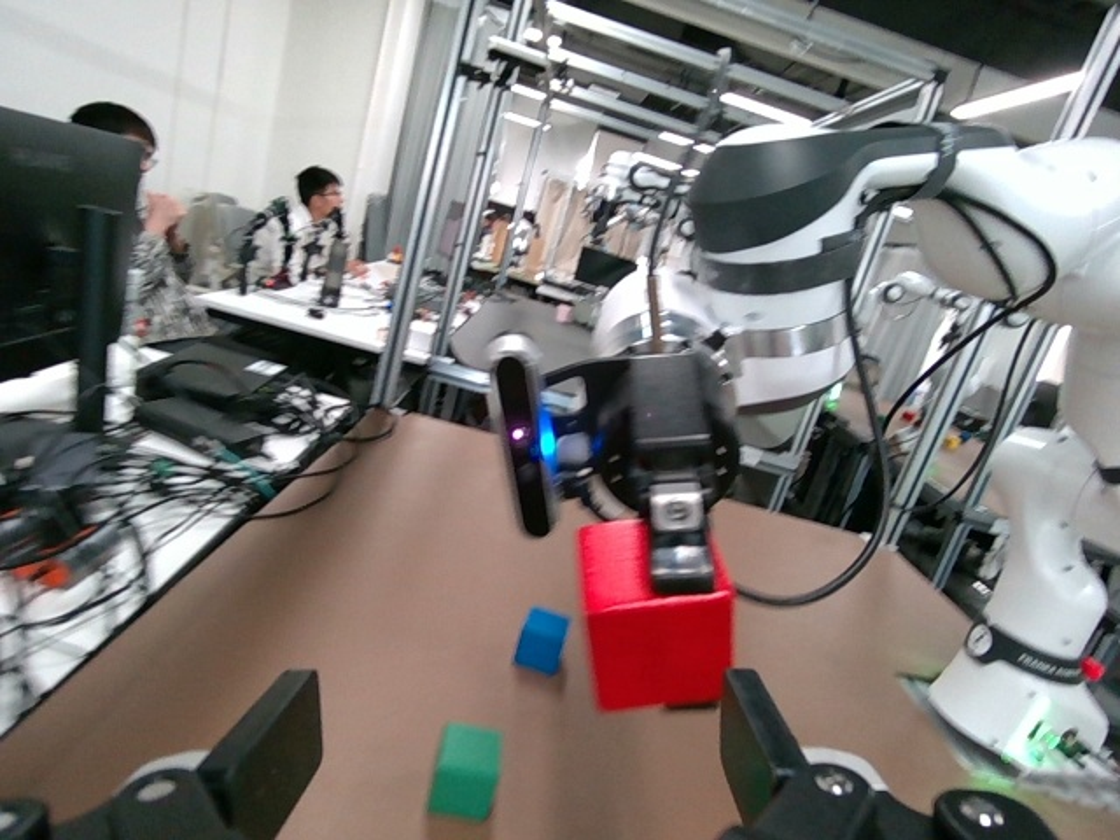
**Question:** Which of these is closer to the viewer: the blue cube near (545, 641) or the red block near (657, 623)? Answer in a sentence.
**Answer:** Between the blue cube near (545, 641) and the red block near (657, 623), the lens is nearest to the red block.

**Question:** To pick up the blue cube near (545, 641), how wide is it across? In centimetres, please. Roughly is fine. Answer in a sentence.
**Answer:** The breadth of the blue cube near (545, 641) is about 5 centimetres.

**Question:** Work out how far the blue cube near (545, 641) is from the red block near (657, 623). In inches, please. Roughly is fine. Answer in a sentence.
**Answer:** The blue cube near (545, 641) and the red block near (657, 623) are 18 inches apart.

